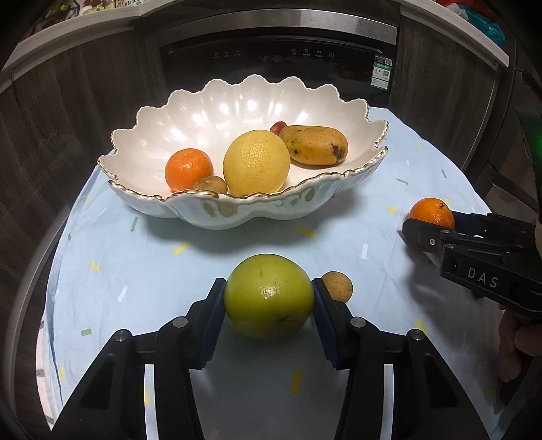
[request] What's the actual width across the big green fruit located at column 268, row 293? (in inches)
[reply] 1.7 in.
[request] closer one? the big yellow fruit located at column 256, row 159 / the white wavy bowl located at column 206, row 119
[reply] The big yellow fruit.
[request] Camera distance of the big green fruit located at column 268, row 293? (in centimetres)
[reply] 8.9 cm.
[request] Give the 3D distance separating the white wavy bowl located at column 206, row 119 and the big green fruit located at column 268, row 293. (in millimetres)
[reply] 261 mm.
